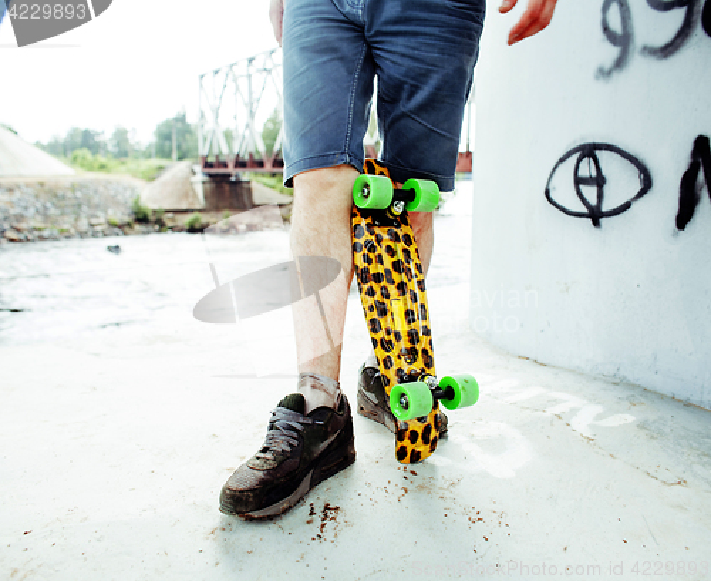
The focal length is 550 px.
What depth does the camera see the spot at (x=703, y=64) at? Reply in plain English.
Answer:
I'd estimate 129.6 centimetres.
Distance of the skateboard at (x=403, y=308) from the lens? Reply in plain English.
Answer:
I'd estimate 99.5 centimetres.
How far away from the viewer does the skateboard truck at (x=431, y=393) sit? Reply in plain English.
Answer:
93.8 centimetres.
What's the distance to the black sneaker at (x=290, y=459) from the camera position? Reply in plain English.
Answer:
It's roughly 98.1 centimetres from the lens.
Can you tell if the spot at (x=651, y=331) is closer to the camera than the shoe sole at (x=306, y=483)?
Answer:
Nope.
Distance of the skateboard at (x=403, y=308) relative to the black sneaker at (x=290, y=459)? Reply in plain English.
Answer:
I'd say 33.6 centimetres.
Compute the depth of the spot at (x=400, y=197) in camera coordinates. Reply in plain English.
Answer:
99.7 centimetres.
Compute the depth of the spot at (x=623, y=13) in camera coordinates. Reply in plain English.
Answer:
Estimated at 142.1 centimetres.
